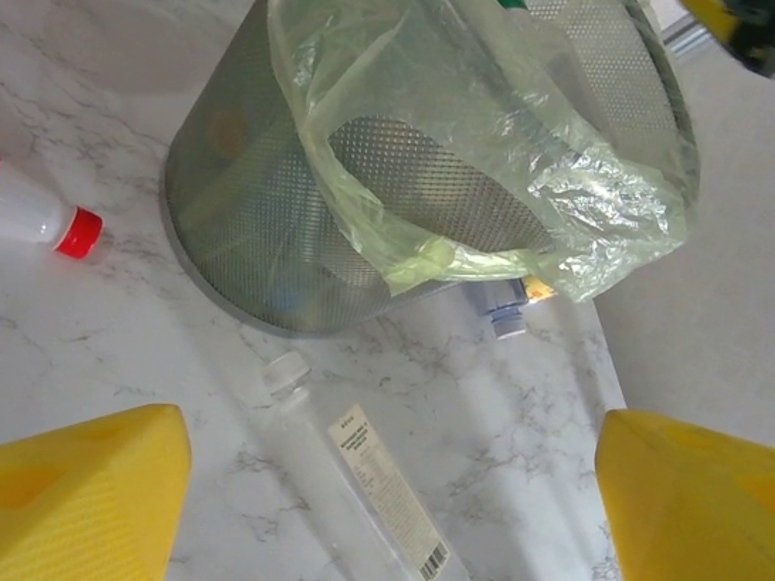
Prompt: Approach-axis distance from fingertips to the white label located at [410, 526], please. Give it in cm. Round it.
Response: ~17 cm.

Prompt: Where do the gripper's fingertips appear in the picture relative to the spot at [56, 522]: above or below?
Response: Above.

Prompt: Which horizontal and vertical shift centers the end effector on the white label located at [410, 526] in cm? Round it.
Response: Right 1 cm, down 26 cm.

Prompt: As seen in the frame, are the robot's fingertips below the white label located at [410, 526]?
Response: No.

